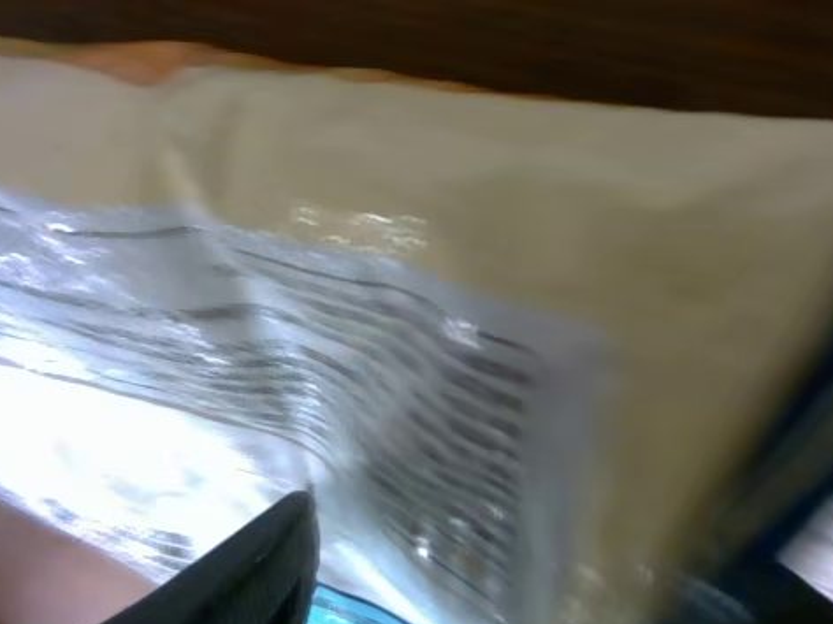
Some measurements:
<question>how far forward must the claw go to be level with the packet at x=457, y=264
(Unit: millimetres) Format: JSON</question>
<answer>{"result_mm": 6}</answer>
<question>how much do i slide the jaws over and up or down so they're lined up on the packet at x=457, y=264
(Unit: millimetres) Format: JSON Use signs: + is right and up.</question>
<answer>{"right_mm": -4, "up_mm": 43}</answer>
